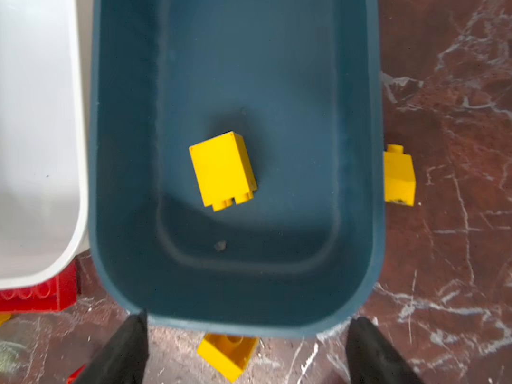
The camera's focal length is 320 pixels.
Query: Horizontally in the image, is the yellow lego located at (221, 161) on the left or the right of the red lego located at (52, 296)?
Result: right
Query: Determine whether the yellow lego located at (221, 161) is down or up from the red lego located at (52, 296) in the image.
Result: up
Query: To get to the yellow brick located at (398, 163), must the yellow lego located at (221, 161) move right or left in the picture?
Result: right
